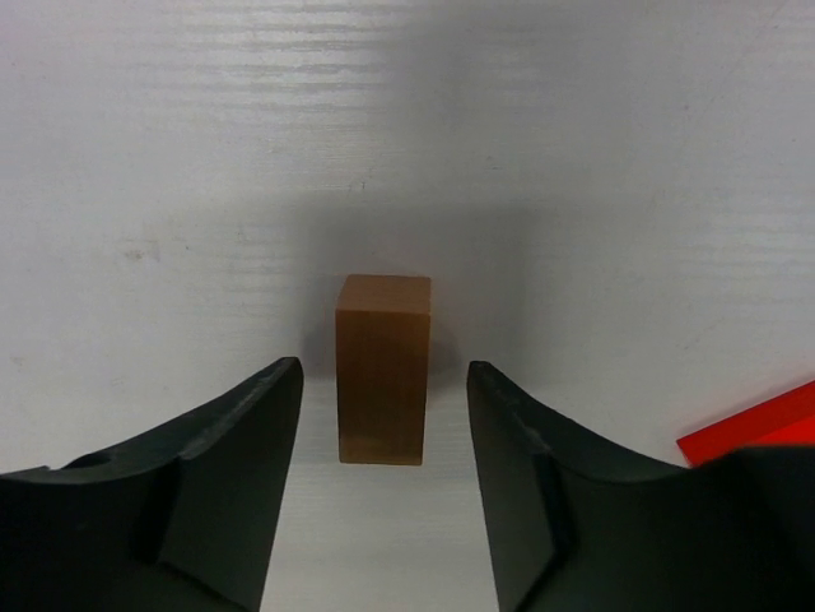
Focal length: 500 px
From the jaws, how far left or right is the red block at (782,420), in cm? For the red block at (782,420): 12.3 cm right.
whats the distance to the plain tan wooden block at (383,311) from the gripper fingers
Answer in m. Around 0.031 m, I'd say.
